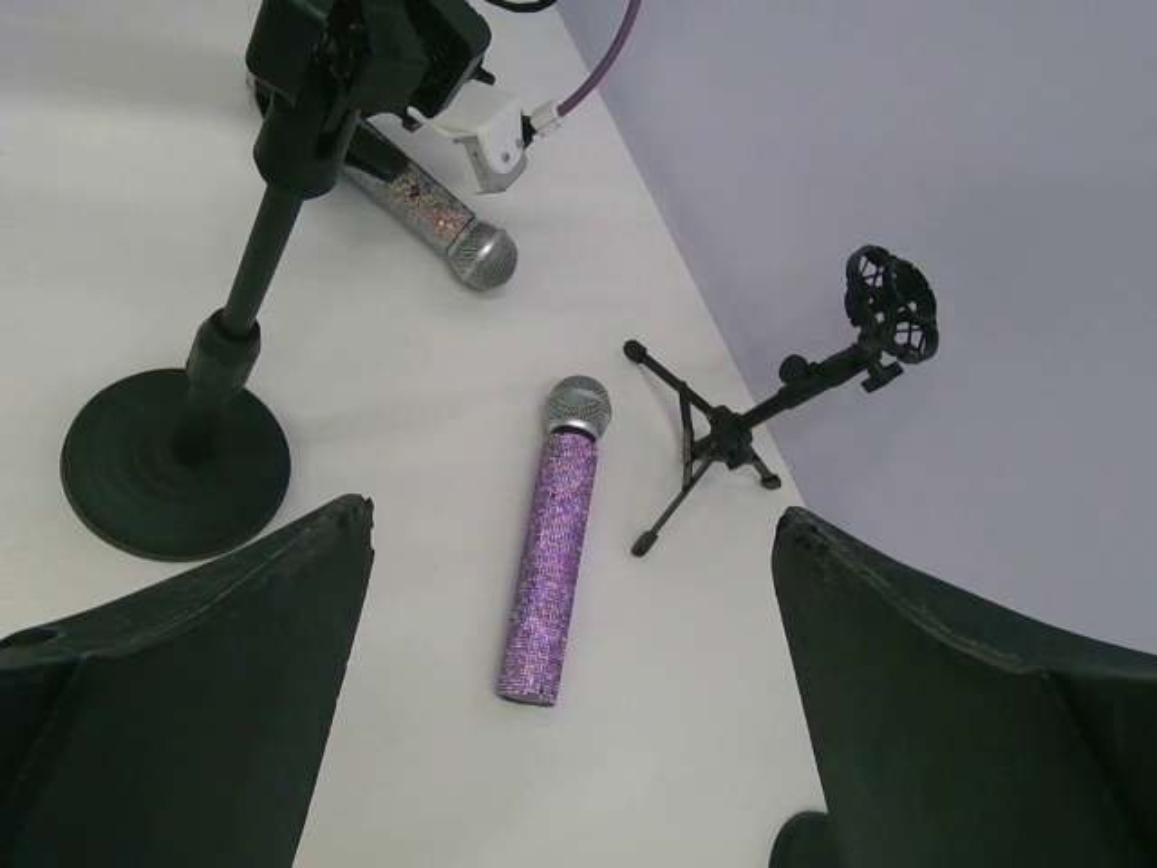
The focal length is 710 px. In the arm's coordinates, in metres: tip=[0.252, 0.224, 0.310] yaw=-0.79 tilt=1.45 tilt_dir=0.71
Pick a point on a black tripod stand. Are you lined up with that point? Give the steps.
Black tripod stand: pixel (890, 302)
Where the gripper would land if lowered straight down: (256, 720)
Gap right in the image: about 0.330 m
Gap up in the image: about 0.293 m
Image right, in the arm's axes = (cos(yaw), sin(yaw)) = (cos(-0.79), sin(-0.79)) = (0.704, -0.710)
Image up, in the arm's axes = (-sin(yaw), cos(yaw)) = (0.710, 0.704)
Move = gap right * image right + gap up * image up = 0.330 * (0.704, -0.710) + 0.293 * (0.710, 0.704) = (0.440, -0.028) m
Target = tip + move = (0.252, 0.224) + (0.440, -0.028) = (0.692, 0.196) m
Length of the move = sqrt(0.440^2 + (-0.028)^2) = 0.441 m
Lined up (within 0.02 m)? 0.441 >= 0.02, so no
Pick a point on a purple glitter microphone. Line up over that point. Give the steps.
Purple glitter microphone: pixel (575, 415)
Where the gripper would land if lowered straight down: (256, 720)
Gap right in the image: about 0.159 m
Gap up in the image: about 0.217 m
Image right, in the arm's axes = (cos(yaw), sin(yaw)) = (cos(-0.79), sin(-0.79)) = (0.704, -0.710)
Image up, in the arm's axes = (-sin(yaw), cos(yaw)) = (0.710, 0.704)
Move = gap right * image right + gap up * image up = 0.159 * (0.704, -0.710) + 0.217 * (0.710, 0.704) = (0.266, 0.040) m
Target = tip + move = (0.252, 0.224) + (0.266, 0.040) = (0.518, 0.264) m
Length of the move = sqrt(0.266^2 + 0.040^2) = 0.269 m
Lined up already (within 0.02 m)? 0.269 >= 0.02, so no
